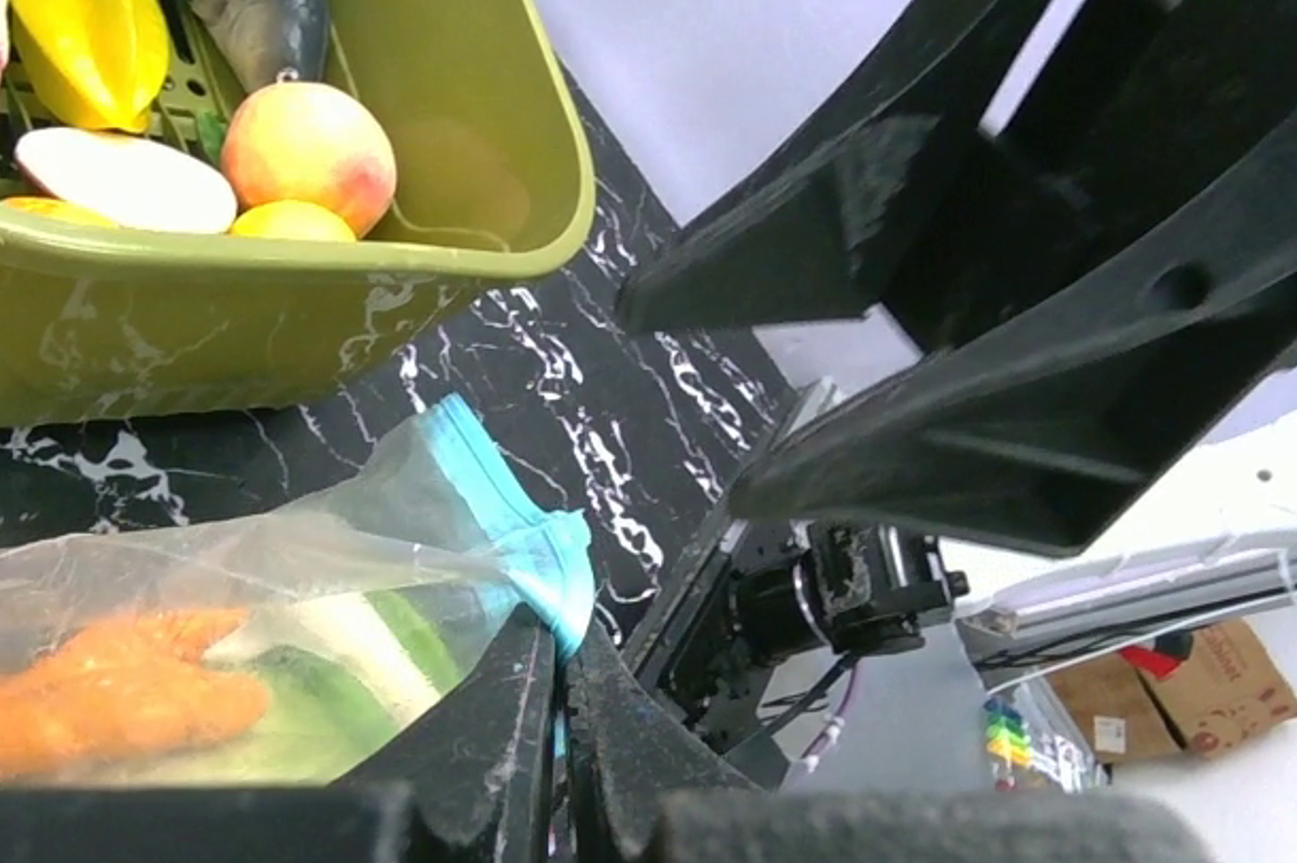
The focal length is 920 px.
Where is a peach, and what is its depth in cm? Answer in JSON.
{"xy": [307, 151], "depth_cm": 38.1}
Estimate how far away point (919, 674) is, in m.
0.757
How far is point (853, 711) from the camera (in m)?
0.671
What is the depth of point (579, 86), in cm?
71.1
